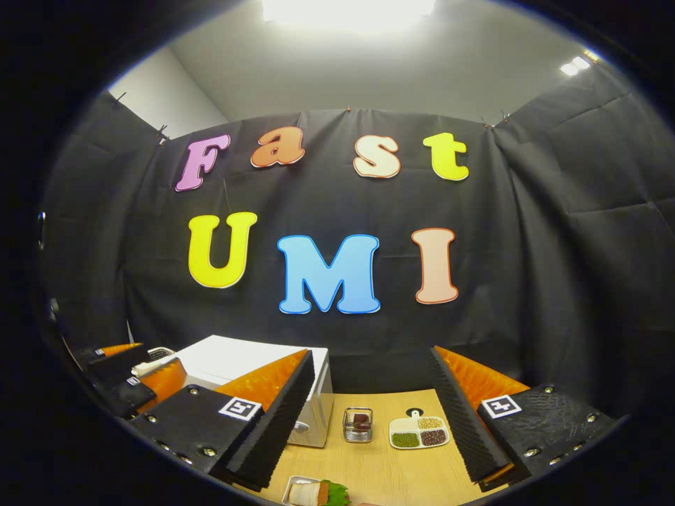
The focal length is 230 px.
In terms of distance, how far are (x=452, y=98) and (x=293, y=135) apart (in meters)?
1.65

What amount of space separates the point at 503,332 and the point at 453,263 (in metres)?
0.38

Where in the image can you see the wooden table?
(383, 471)

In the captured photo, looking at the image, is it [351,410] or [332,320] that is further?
[332,320]

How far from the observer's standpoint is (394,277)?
0.70 m

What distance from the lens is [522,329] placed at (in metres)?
0.60

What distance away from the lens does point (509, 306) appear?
637mm

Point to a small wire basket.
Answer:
(358, 425)

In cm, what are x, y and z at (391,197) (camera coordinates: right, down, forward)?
(18.5, -21.9, 74.5)

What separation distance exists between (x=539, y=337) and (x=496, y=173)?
0.77m

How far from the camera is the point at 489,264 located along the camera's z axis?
0.69 metres

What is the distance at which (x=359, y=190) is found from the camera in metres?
0.75

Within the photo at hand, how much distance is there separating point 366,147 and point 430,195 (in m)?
0.33

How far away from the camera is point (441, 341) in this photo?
2.175 ft

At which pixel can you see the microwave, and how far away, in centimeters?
(249, 365), 42.4 centimeters

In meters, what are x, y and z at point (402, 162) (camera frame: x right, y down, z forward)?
(0.236, -0.393, 0.768)

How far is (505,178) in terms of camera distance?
2.279 ft

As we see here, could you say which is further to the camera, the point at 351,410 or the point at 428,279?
the point at 428,279

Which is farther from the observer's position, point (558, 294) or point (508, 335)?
point (508, 335)

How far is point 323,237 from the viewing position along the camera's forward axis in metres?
0.73
